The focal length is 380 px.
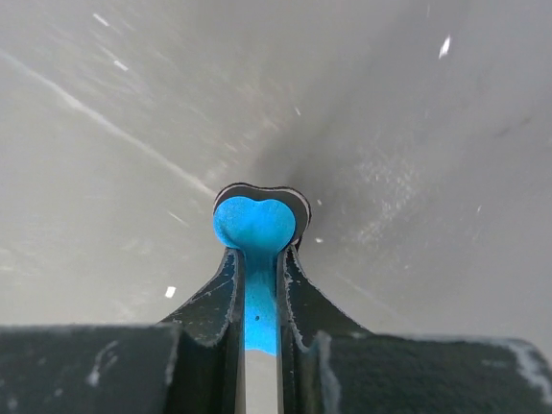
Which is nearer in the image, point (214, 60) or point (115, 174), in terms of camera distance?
point (214, 60)

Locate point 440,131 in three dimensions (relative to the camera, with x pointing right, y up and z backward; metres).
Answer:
(0.076, 0.035, -0.173)

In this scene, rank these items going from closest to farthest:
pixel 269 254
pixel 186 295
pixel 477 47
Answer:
1. pixel 269 254
2. pixel 477 47
3. pixel 186 295

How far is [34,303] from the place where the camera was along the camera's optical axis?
0.226m

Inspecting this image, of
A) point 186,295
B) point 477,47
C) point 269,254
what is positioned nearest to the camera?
point 269,254

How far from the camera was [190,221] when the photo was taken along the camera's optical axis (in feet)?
0.653

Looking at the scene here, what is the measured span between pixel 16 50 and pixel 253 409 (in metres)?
0.239

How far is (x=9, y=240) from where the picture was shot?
213 mm

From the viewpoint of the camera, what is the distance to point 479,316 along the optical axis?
0.661 feet

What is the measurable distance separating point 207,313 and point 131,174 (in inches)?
4.88

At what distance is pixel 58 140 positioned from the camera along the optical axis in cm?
19.2

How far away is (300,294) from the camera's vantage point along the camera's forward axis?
10.0 centimetres

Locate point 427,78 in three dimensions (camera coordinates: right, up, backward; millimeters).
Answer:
(68, 58, -167)

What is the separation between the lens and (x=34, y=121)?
19.0 centimetres

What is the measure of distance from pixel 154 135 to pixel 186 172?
0.94 inches

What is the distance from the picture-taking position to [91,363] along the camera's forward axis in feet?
0.125

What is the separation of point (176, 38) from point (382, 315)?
175 mm

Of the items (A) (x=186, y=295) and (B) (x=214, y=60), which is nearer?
(B) (x=214, y=60)

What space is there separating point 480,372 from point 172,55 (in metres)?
0.176

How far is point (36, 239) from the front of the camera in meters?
0.211

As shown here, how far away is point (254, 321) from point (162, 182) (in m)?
0.089

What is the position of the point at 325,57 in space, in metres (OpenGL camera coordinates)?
(0.022, 0.067, -0.168)

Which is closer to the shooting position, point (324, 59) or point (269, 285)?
point (269, 285)
